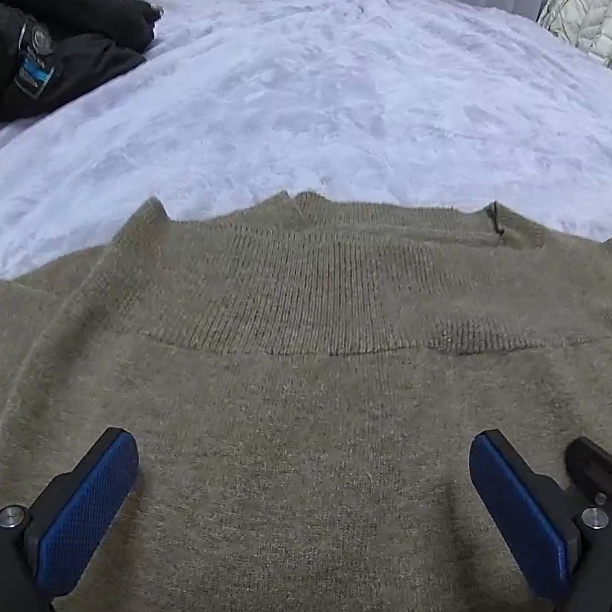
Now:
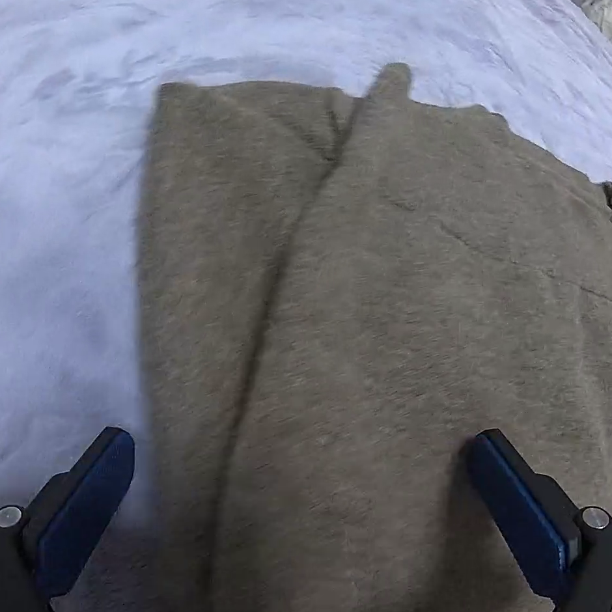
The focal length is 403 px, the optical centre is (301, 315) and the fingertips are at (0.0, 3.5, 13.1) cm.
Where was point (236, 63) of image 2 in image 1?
[65, 238]
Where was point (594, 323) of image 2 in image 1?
[349, 389]
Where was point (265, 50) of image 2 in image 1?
[91, 218]
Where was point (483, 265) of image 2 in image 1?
[195, 362]
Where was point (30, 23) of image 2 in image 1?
out of view
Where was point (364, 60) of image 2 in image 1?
[178, 192]
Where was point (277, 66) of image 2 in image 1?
[94, 231]
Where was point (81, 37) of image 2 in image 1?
out of view
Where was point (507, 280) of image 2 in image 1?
[215, 372]
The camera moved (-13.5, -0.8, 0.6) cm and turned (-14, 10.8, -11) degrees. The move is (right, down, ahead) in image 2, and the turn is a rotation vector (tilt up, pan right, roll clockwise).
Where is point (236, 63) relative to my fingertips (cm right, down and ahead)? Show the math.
Match in image 1: (65, 238)
Lens distortion: too large to triangulate
Depth by eye: about 16.2 cm
Right of the camera: about -3.1 cm
Down from the camera: about -11.9 cm
From the fingertips = (right, down, depth) - fingertips = (-3.1, -11.9, 16.2) - (0.0, 3.5, 13.1) = (-3.1, -15.4, 3.1) cm
Would the fingertips close on that exact spot? no
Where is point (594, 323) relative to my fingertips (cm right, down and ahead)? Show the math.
Match in image 1: (349, 389)
Lens distortion: too large to triangulate
Depth by eye: about 14.5 cm
Right of the camera: about 13.1 cm
Down from the camera: about 0.3 cm
From the fingertips = (right, down, depth) - fingertips = (13.1, 0.3, 14.5) - (0.0, 3.5, 13.1) = (13.1, -3.2, 1.4) cm
Would the fingertips close on that exact spot? no
